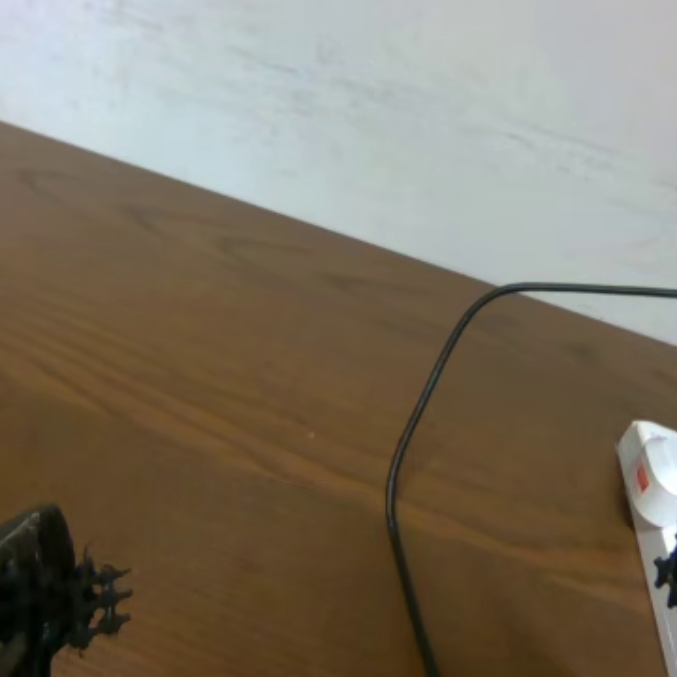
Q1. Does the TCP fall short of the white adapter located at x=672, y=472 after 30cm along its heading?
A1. no

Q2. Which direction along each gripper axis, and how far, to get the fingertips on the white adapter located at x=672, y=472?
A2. 6.4in right / 5.2in down / 7.7in forward

